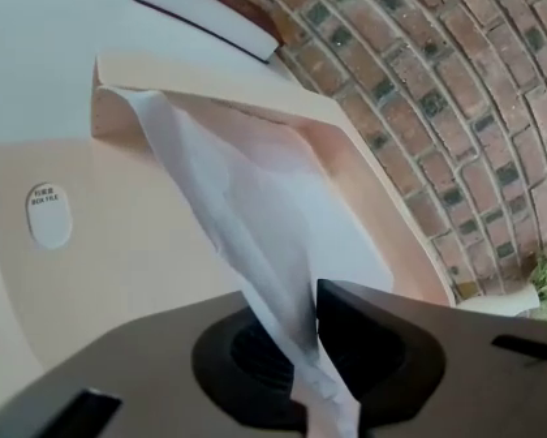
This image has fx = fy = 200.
1. So which is further, pixel (323, 7) or pixel (141, 223)?
pixel (323, 7)
2. For my depth test, please say which of pixel (434, 205) and pixel (236, 22) is the farther object.
pixel (434, 205)
3. Relative to pixel (341, 170), how far back does pixel (379, 119) sit? Don't use digits.
nine centimetres
4. How far does the camera sit from pixel (401, 129)? Don't use digits.
twenty-nine centimetres
5. I'd like to know the distance between pixel (236, 22) and pixel (141, 223). Don't use digits.
twenty-nine centimetres
6. Determine the distance from pixel (401, 129) to pixel (379, 119). Don't use digits.
five centimetres
